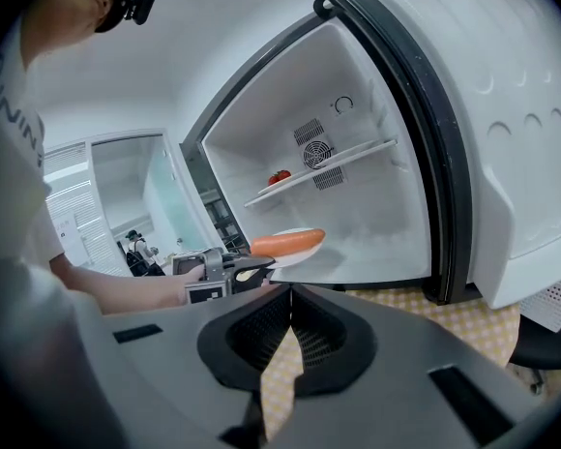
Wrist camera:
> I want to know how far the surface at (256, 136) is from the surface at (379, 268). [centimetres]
approx 43.2 cm
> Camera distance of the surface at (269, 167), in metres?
0.440 m from the camera.
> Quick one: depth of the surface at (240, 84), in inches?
Around 7.2 in.
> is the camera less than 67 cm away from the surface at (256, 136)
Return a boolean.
True
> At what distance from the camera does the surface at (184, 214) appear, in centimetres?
Its depth is about 158.6 cm.
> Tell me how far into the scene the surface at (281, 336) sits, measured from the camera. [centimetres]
Approximately 9.7 cm.
